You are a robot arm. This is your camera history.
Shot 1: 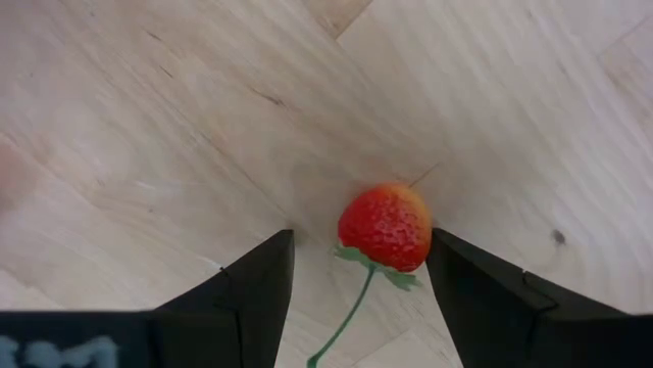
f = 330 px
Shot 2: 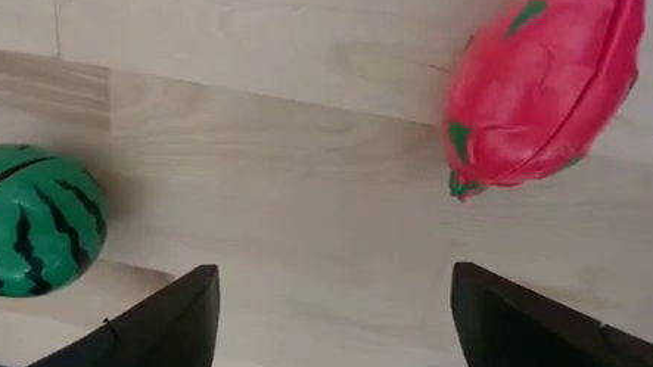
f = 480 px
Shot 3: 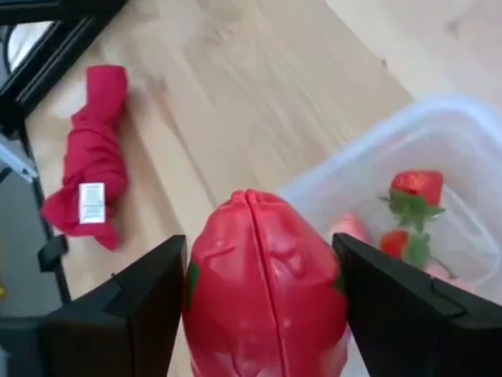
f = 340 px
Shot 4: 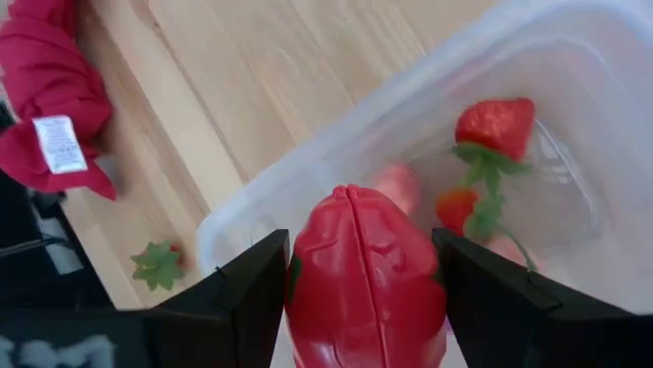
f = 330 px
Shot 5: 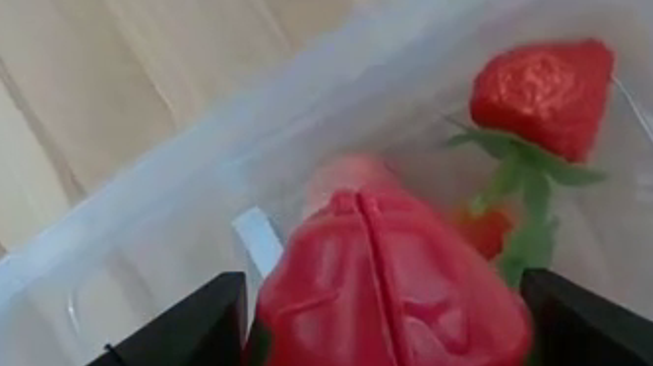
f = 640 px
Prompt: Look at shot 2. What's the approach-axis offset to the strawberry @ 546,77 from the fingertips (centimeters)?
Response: 3.7

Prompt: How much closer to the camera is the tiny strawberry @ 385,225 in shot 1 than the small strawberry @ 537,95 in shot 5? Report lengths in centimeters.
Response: 5.1

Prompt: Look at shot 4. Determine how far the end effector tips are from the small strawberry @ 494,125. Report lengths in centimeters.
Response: 7.8

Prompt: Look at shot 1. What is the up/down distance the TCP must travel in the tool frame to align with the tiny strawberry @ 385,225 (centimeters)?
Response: up: 1.4

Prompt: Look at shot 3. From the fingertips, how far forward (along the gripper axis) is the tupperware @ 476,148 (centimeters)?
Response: 7.7

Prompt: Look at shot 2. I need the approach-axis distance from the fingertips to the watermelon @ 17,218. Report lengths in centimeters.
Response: 5.6

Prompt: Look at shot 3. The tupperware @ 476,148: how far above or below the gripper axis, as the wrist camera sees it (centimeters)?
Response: up: 1.5

